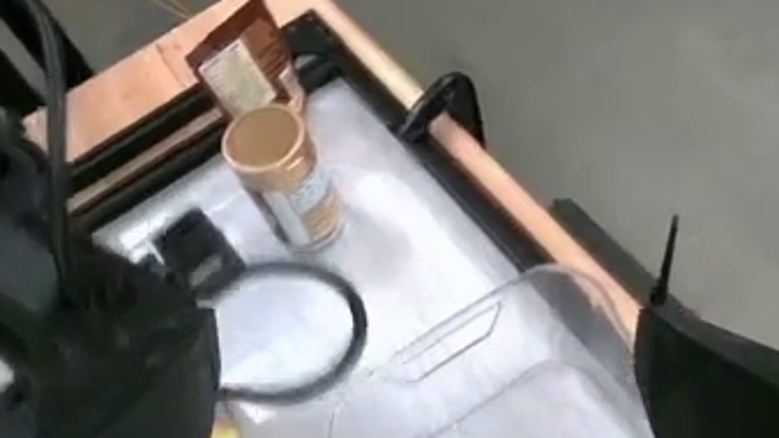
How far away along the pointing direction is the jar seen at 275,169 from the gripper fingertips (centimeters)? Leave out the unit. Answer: 38.4
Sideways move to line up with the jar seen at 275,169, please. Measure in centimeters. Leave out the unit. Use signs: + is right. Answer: -6.7
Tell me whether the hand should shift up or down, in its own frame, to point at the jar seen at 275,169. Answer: down
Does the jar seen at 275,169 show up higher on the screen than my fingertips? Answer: yes
